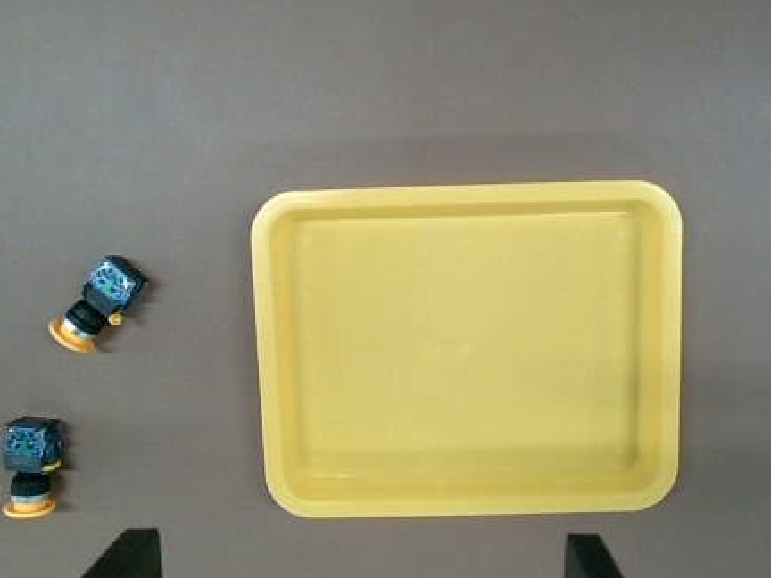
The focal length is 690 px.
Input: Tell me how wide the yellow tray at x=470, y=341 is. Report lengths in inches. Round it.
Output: 13 in
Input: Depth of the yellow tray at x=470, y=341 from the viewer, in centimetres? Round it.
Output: 57 cm
